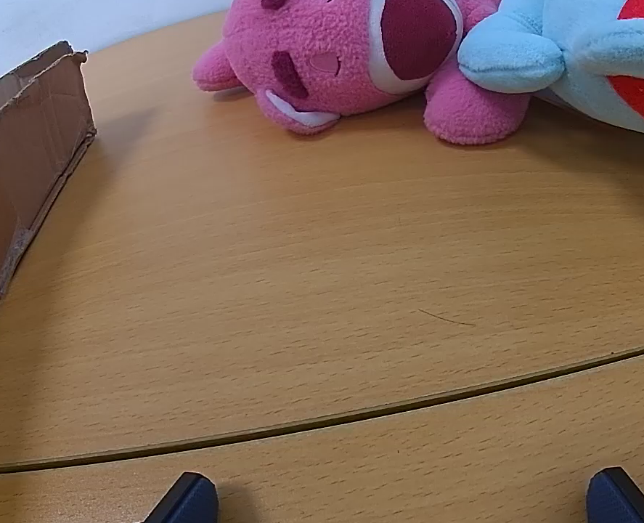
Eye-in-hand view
Is there a fuzzy pink plush toy in this image? True or false?
Answer:
True
Camera-to-spot at pixel column 559, row 245 range? (Unit: mm) Leave out the unit.
Answer:
171
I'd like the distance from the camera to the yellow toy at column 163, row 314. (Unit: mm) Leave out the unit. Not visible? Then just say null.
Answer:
null
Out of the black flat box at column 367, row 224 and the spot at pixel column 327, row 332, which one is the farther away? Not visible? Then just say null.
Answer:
null
How far is the spot at pixel column 294, row 498 from me, looking through this camera? (Unit: mm) Leave out the unit.
Answer:
114
